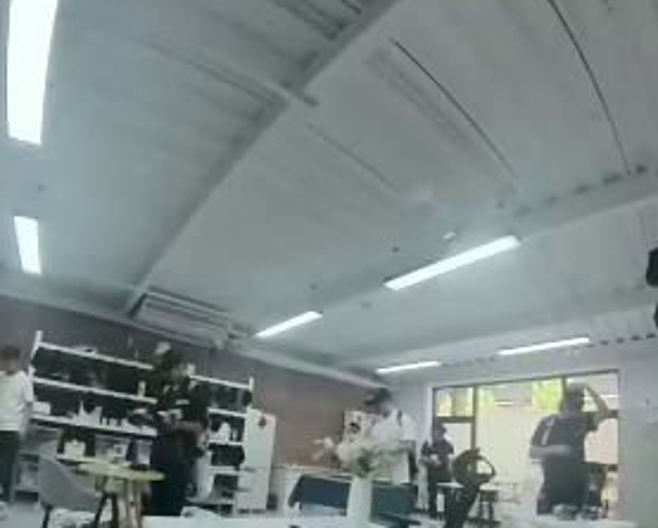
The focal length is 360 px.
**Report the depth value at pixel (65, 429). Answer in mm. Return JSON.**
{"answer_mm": 3157}

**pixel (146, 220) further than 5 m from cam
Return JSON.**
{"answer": false}

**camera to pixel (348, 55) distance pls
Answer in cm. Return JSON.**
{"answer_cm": 176}

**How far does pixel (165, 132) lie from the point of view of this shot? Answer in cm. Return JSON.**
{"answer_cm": 232}

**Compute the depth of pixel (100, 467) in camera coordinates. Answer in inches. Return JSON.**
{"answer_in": 69}

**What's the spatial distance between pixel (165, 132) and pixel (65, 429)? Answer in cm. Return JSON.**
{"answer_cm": 349}

